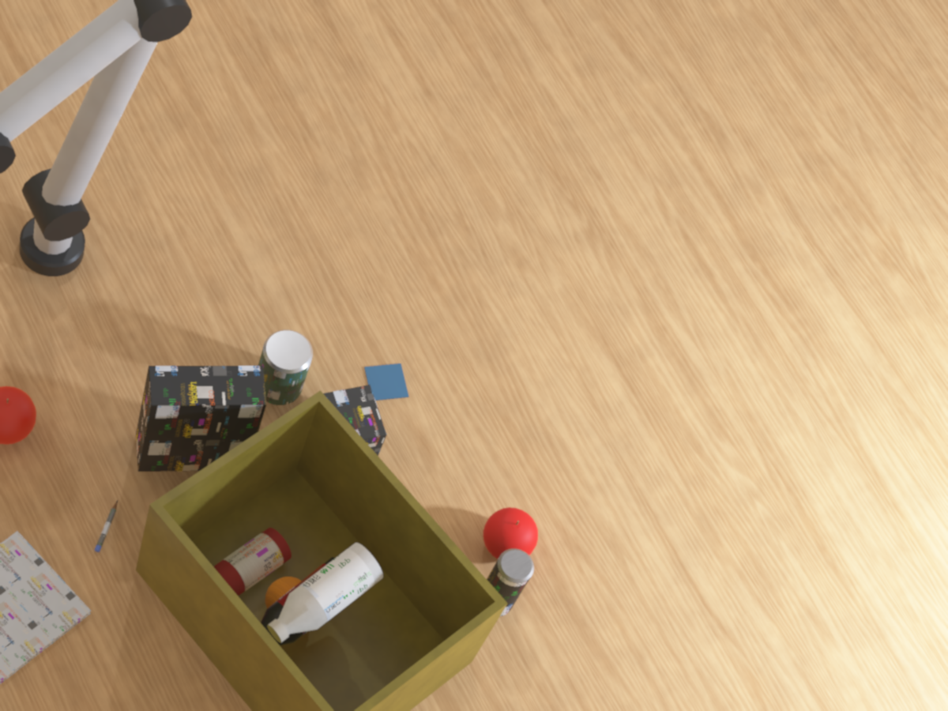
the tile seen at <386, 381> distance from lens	324 cm.
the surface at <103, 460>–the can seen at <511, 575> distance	62 cm.
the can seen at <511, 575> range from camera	297 cm.
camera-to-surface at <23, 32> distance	341 cm.
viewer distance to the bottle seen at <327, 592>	284 cm.
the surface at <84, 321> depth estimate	317 cm.
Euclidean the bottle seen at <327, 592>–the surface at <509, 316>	68 cm.
